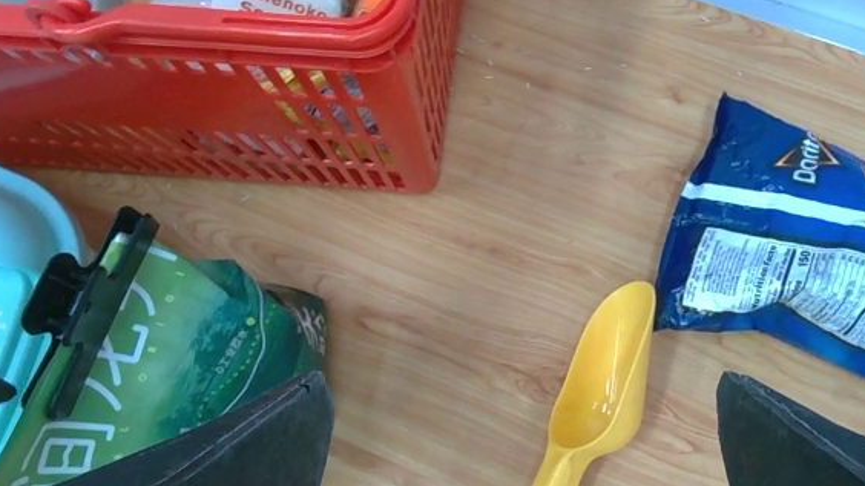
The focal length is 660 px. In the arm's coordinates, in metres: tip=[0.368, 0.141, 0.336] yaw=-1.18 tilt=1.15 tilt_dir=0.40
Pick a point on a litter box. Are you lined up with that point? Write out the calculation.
Litter box: pixel (8, 227)
Spot straight below the gripper: (533, 461)
Error right in the image ≈ -0.315 m
Error up in the image ≈ 0.134 m
Image right, in the arm's axes = (cos(yaw), sin(yaw)) = (cos(-1.18), sin(-1.18)) = (0.381, -0.925)
Image up, in the arm's axes = (-sin(yaw), cos(yaw)) = (0.925, 0.381)
Move = error right * image right + error up * image up = -0.315 * (0.381, -0.925) + 0.134 * (0.925, 0.381) = (0.004, 0.342) m
Goal = tip + move = (0.368, 0.141) + (0.004, 0.342) = (0.372, 0.483) m
Length of the move = sqrt(0.004^2 + 0.342^2) = 0.342 m
Lined up (within 0.02 m)? 0.342 >= 0.02, so no
